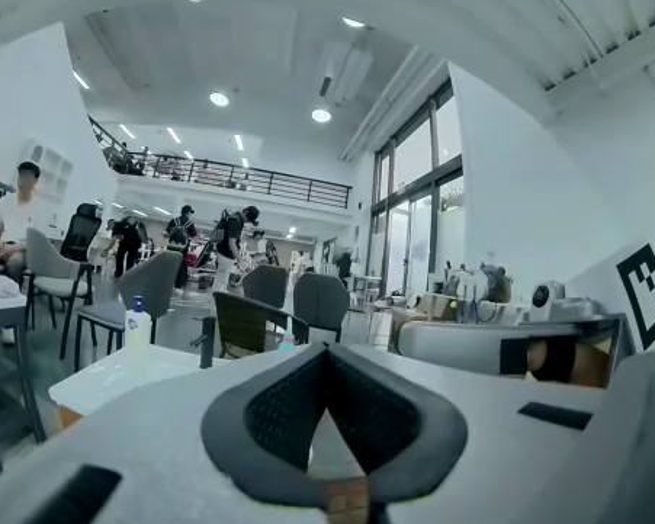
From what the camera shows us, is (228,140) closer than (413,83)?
No

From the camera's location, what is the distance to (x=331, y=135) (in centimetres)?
614.4

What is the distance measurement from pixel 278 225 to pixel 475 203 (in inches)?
211.57

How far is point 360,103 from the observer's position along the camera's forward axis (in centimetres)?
488.8

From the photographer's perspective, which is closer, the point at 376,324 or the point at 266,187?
the point at 376,324

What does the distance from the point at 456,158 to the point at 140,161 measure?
8250 mm

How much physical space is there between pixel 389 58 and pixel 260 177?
469.0 cm

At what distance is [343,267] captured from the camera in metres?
5.519

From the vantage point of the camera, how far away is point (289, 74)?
4.151 meters

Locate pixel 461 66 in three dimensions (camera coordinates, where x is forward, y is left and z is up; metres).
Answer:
(1.056, -0.978, 1.365)

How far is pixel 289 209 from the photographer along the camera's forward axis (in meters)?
6.102

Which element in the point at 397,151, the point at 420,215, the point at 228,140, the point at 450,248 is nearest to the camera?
the point at 450,248

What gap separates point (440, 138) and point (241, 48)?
15.395 ft

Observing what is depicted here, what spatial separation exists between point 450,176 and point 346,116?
385.3 cm

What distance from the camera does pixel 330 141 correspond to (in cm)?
638.9

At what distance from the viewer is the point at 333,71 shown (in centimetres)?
372.1

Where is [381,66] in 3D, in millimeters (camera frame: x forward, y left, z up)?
(3631, -1222, 4259)

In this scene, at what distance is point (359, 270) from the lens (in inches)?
217.55

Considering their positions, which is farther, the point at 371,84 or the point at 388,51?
the point at 371,84

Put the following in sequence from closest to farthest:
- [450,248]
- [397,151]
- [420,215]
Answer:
1. [450,248]
2. [420,215]
3. [397,151]

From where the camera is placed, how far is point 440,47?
37.60 inches

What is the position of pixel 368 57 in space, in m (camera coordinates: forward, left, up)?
(3.322, -0.869, 4.152)

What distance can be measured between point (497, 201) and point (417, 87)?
10.063 ft
